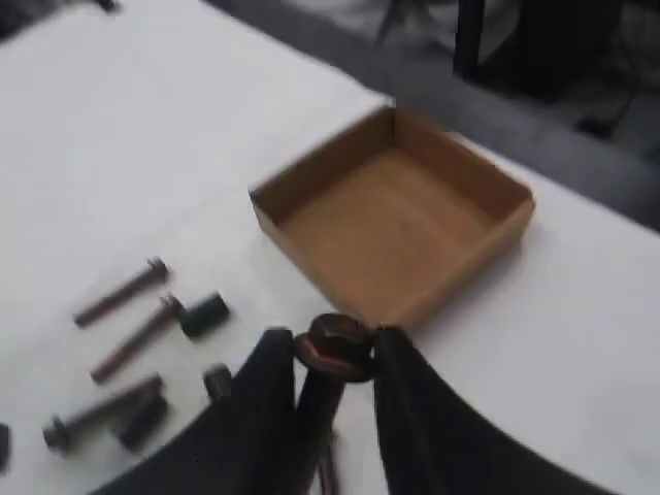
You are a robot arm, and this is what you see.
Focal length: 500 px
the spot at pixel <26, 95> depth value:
52.1 centimeters
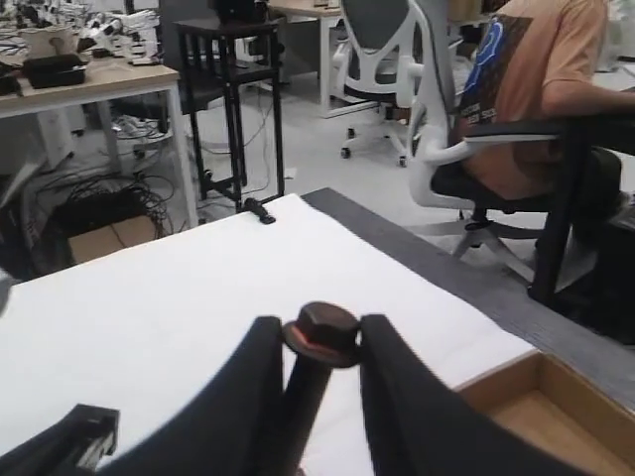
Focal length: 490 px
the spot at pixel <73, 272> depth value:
62.9 centimeters
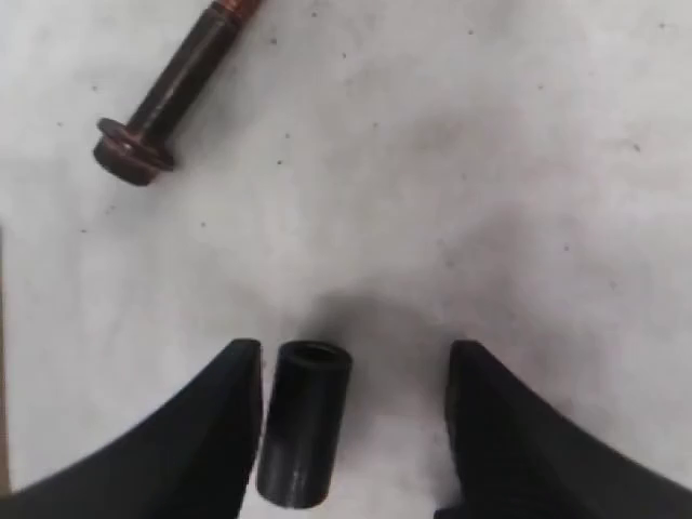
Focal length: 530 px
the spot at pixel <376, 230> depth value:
12.5 centimeters
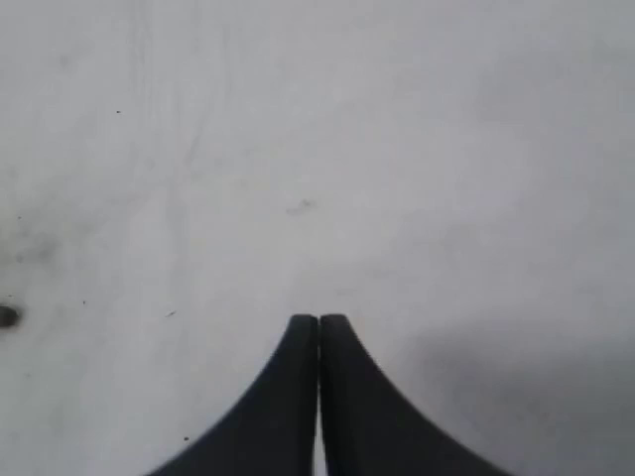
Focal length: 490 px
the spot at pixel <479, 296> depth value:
16.4 centimeters
